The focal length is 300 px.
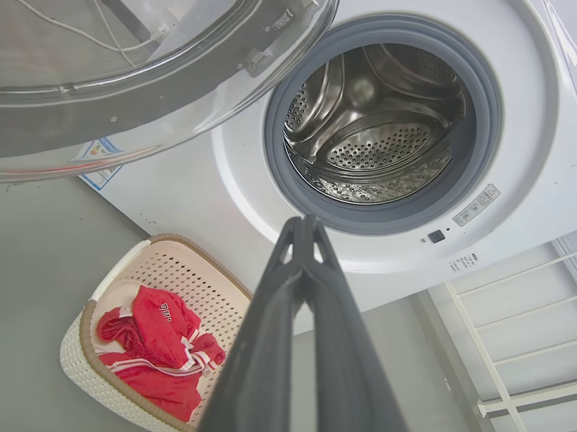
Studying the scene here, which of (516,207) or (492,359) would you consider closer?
(516,207)

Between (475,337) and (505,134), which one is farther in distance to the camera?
(475,337)

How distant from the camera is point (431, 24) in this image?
0.335m

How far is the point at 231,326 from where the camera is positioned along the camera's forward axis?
0.606 metres

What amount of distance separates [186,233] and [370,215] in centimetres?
35.5

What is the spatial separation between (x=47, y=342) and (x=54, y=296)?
0.228 feet

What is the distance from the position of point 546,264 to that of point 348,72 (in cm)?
168.5

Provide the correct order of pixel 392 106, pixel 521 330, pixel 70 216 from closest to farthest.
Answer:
pixel 70 216, pixel 392 106, pixel 521 330

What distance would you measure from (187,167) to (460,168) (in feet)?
1.435

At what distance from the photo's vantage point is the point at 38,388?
16.40 inches

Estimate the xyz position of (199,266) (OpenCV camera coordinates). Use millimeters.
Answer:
(-162, 93, 555)

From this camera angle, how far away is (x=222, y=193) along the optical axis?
51.7cm

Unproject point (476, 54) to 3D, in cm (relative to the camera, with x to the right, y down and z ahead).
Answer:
(23.3, -20.1, 34.1)

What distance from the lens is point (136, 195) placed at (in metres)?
0.561

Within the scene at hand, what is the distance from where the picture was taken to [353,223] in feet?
1.741

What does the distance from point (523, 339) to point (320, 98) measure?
193.5cm

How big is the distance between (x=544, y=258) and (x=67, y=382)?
6.859ft

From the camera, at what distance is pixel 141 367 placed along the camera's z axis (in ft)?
1.495

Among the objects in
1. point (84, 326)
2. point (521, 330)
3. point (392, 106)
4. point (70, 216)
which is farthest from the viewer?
point (521, 330)

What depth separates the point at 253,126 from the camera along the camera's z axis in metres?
0.456

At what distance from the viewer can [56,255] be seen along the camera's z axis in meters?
0.510

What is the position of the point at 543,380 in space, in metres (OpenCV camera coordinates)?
(1.518, 0.987, 1.624)
